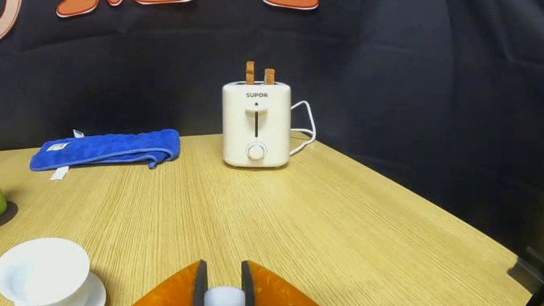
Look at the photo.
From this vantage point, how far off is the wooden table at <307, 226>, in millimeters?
288 millimeters
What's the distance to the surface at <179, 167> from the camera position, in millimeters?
472 millimeters
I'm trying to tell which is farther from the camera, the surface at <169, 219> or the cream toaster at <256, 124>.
The cream toaster at <256, 124>
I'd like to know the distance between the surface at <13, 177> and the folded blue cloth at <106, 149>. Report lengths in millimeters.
235 millimeters
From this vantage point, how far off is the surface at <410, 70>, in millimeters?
599 millimeters
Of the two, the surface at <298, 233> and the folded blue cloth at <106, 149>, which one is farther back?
The folded blue cloth at <106, 149>
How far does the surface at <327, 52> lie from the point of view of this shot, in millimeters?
654 millimeters
